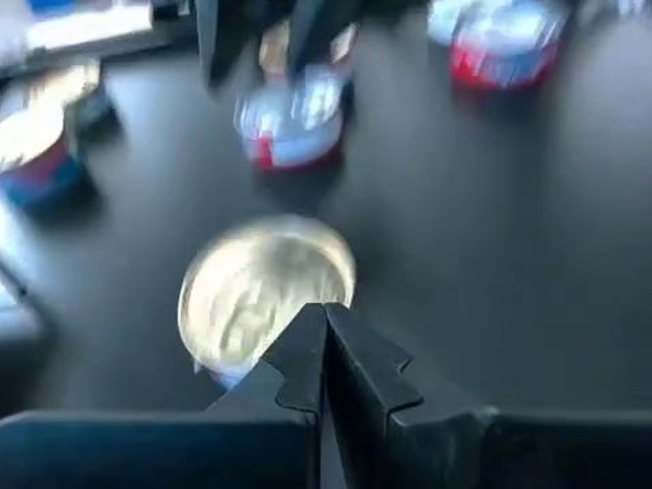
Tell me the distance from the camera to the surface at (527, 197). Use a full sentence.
The camera is separated from the surface at (527, 197) by 29.7 centimetres.
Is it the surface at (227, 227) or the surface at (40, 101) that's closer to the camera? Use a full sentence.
Checking the surface at (227, 227) against the surface at (40, 101), the one with less depth is the surface at (227, 227).
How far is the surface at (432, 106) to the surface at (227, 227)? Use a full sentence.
The vector from the surface at (432, 106) to the surface at (227, 227) has a length of 20.8 centimetres.
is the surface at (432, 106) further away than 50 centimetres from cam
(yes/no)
no
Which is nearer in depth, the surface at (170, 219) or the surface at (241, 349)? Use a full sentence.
Of the two, the surface at (170, 219) and the surface at (241, 349), the one nearest the camera is the surface at (241, 349).
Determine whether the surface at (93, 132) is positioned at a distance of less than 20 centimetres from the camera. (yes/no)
no
